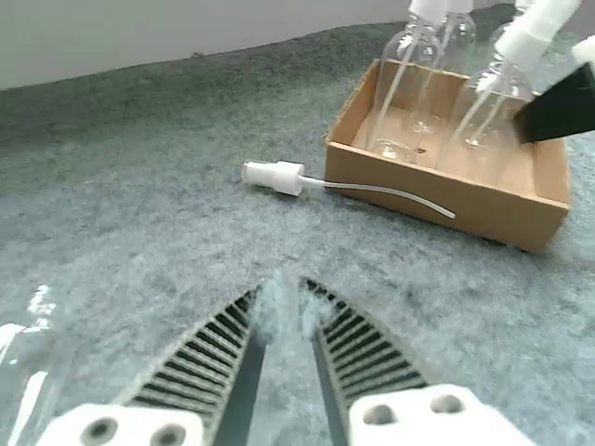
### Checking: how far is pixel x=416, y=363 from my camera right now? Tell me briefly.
Pixel x=416, y=363 appears at a camera distance of 9 cm.

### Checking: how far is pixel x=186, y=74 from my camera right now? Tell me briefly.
Pixel x=186, y=74 appears at a camera distance of 43 cm.

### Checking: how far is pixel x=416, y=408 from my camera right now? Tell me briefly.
Pixel x=416, y=408 appears at a camera distance of 8 cm.

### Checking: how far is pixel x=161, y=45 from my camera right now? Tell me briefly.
Pixel x=161, y=45 appears at a camera distance of 44 cm.

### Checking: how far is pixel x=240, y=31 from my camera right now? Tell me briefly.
Pixel x=240, y=31 appears at a camera distance of 47 cm.

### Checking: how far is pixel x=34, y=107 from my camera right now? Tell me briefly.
Pixel x=34, y=107 appears at a camera distance of 37 cm.

